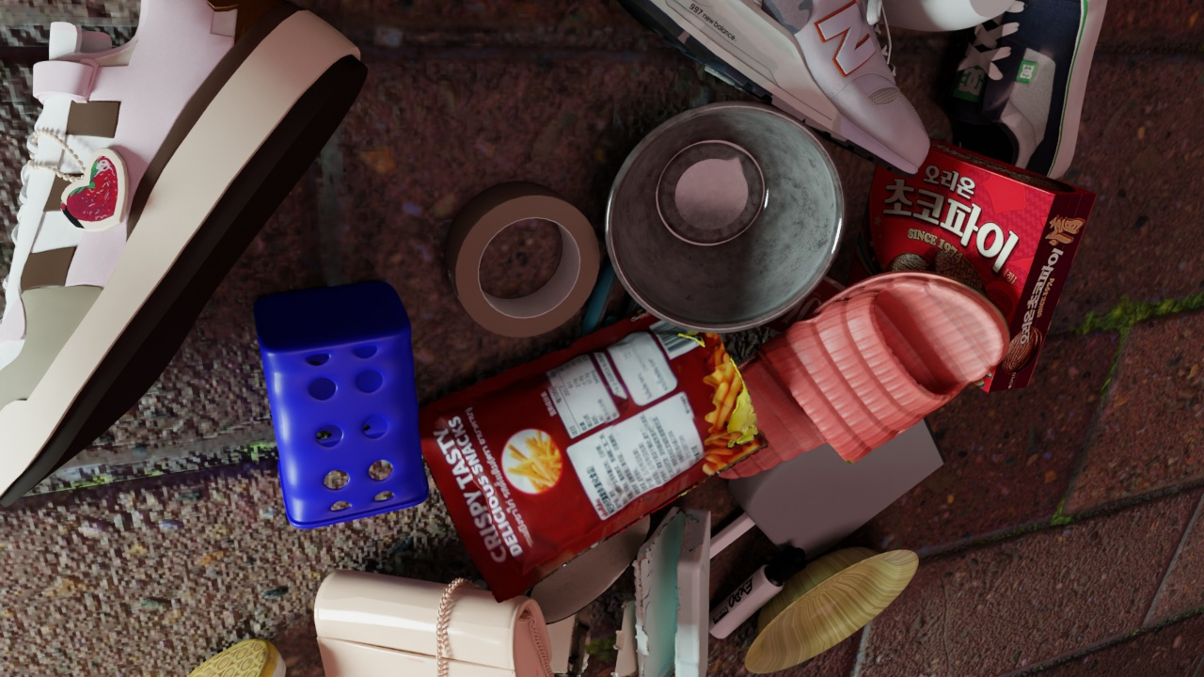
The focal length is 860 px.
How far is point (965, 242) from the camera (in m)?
0.58
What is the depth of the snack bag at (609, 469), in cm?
56.0
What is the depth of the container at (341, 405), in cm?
50.6
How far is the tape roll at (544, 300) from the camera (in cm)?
54.2
